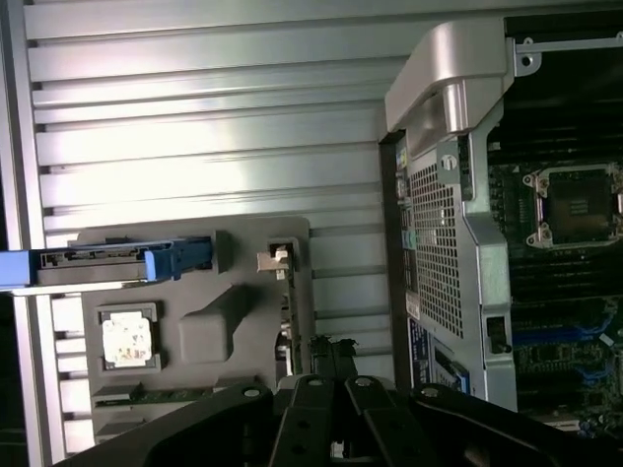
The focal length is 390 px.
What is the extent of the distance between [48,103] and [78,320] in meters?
0.211

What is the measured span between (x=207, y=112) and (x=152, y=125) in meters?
0.054

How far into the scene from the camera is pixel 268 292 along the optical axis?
0.366m

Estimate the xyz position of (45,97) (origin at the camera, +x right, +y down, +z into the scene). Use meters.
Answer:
(-0.255, -0.131, 0.369)

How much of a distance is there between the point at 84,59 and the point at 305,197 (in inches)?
9.82

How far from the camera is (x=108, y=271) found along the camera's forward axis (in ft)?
0.708

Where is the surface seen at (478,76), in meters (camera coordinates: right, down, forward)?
(0.088, -0.083, 0.205)

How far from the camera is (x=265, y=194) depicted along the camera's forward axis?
371 mm

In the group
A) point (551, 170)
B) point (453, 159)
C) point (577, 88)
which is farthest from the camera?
point (551, 170)

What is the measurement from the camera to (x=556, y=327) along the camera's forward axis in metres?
0.356

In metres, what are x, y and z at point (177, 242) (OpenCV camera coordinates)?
(-0.087, 0.006, 0.252)

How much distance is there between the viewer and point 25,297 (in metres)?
0.368

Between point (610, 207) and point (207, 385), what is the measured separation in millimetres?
411

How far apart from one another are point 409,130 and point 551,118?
5.86 inches

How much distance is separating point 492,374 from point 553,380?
0.210 meters

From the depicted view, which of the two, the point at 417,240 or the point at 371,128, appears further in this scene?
the point at 371,128

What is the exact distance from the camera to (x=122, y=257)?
0.709 feet

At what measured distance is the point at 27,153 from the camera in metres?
0.369

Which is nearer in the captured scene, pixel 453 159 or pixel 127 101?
pixel 453 159

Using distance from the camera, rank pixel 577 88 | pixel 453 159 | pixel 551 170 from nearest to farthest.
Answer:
pixel 453 159 < pixel 577 88 < pixel 551 170

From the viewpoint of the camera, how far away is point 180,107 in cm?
36.9

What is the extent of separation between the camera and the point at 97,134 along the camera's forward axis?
0.369 metres

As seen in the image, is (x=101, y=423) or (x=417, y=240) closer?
(x=417, y=240)
